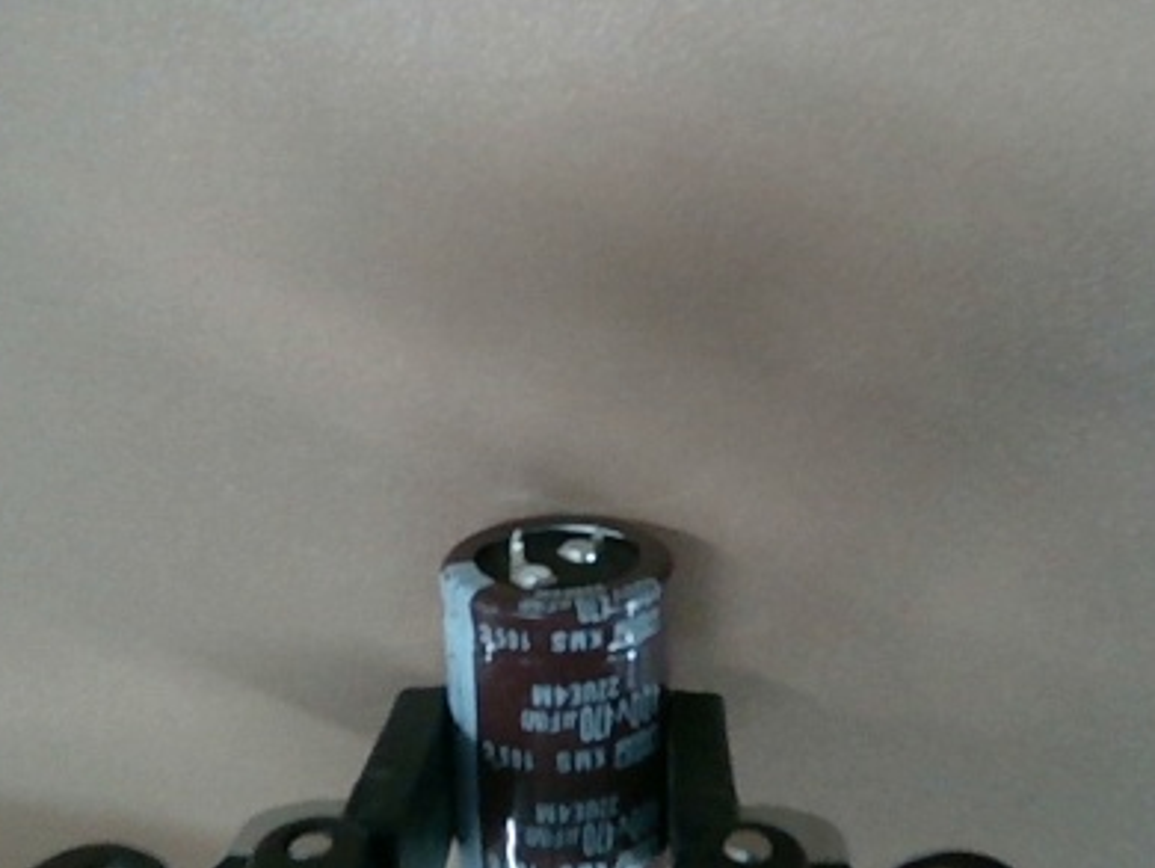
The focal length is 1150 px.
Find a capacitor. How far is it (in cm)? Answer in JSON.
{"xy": [549, 596], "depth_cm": 13.9}
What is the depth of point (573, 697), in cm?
13.9
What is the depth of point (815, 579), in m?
0.164
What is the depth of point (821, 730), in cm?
16.9
